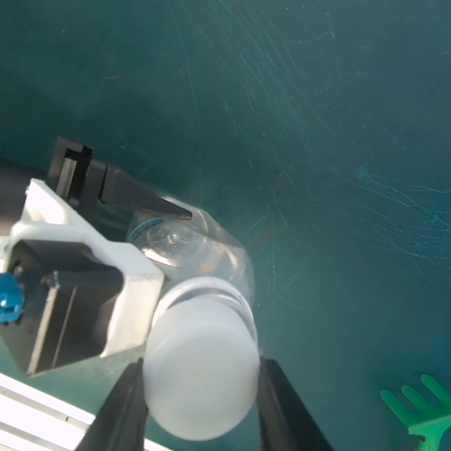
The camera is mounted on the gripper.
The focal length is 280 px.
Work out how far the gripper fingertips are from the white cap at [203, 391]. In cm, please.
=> 0.9 centimeters
